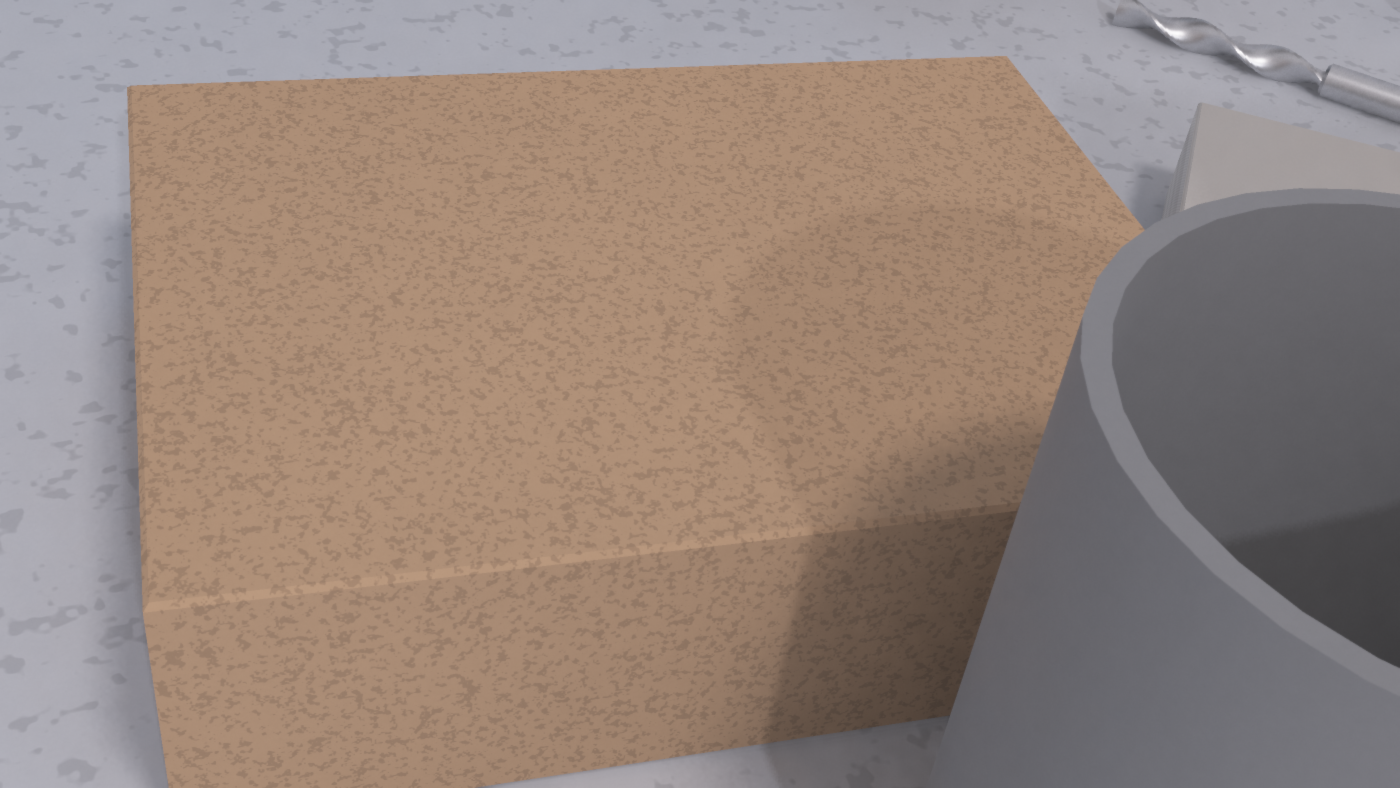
Estimate how far the box located at (586, 406) lies from the surface at (306, 713) in the physical scene. [cm] Round it.
Taking depth into account, the surface at (306, 713) and the box located at (586, 406) are 6 cm apart.

Can you tell how far the surface at (1348, 531) is from the camera, in cm? Round it.
From where the picture was taken, the surface at (1348, 531) is about 21 cm away.

Of the surface at (1116, 219) and the box located at (586, 406), which lies nearer to the camera?
Of the surface at (1116, 219) and the box located at (586, 406), the camera is closer to the box located at (586, 406).

Tell me if the surface at (810, 190) is nearer to the camera than 40 cm.
Yes

